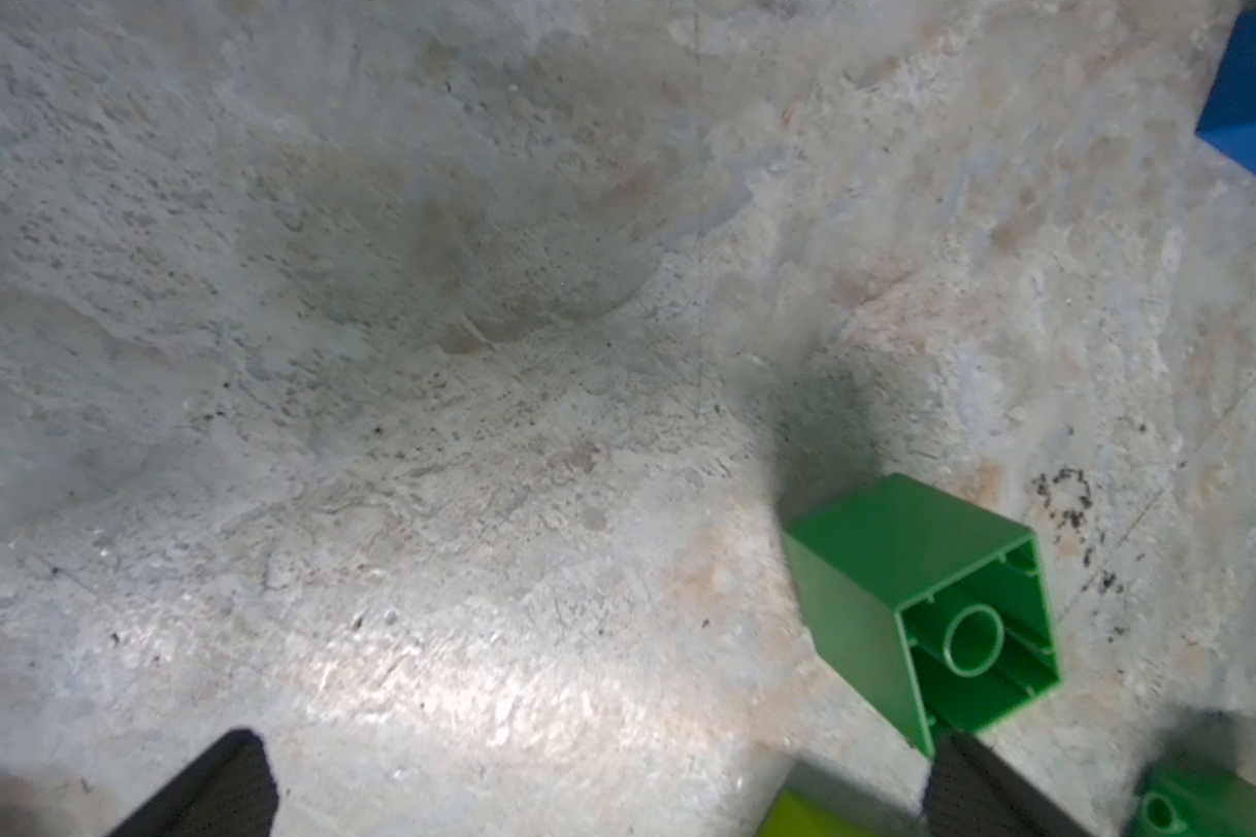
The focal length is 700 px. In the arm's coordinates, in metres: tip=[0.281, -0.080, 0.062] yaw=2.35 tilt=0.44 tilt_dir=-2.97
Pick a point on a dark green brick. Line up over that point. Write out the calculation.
Dark green brick: pixel (922, 608)
Where the gripper would land: (531, 582)
Gap right in the image ≈ 0.071 m
Gap up in the image ≈ 0.000 m
Image right, in the arm's axes = (cos(yaw), sin(yaw)) = (cos(2.35), sin(2.35)) = (-0.703, 0.711)
Image up, in the arm's axes = (-sin(yaw), cos(yaw)) = (-0.711, -0.703)
Move = gap right × image right + gap up × image up = 0.071 × (-0.703, 0.711) + 0.000 × (-0.711, -0.703) = (-0.050, 0.050) m
Target = tip + move = (0.281, -0.080) + (-0.050, 0.050) = (0.231, -0.030) m
Length of the move = √((-0.050)² + 0.050²) = 0.071 m
Already lined up (within 0.02 m)? 0.071 ≥ 0.02, so no
